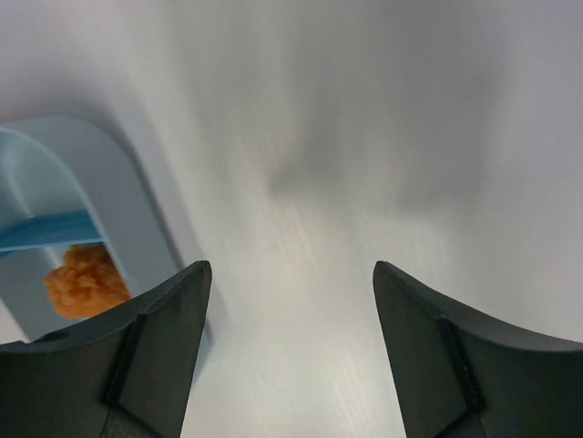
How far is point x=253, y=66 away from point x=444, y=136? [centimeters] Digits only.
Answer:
9
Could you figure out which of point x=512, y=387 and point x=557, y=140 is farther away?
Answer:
point x=557, y=140
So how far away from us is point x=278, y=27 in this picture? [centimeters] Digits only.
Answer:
15
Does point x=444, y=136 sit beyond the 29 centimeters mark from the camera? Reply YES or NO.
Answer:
NO
